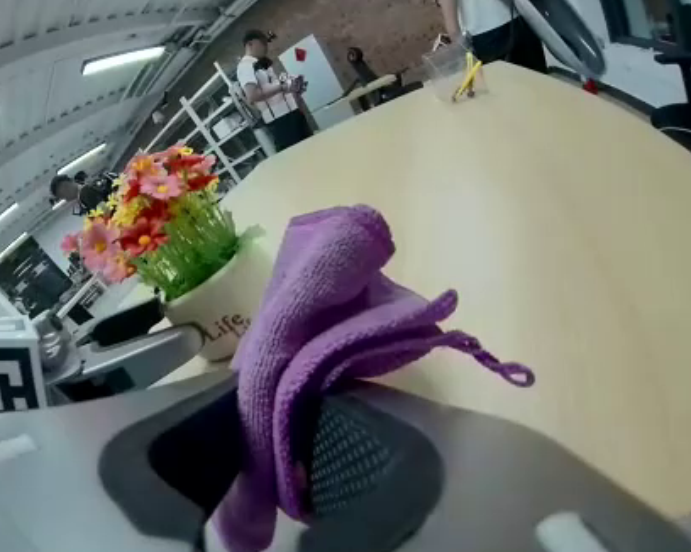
### Is the camera more than 7 m away from point <236, 39>?
[1] No
[2] Yes
[1] No

### Camera distance of point <171, 36>?
[1] 4.60 m
[2] 15.59 m
[3] 8.47 m
[4] 2.50 m
[4] 2.50 m

### Along the viewing direction, how far away is point <442, 132>?
[1] 0.95 m
[2] 0.44 m
[2] 0.44 m

### Which of point <468, 319> and point <253, 27> is at the front, depth-wise?
[1] point <468, 319>
[2] point <253, 27>
[1] point <468, 319>

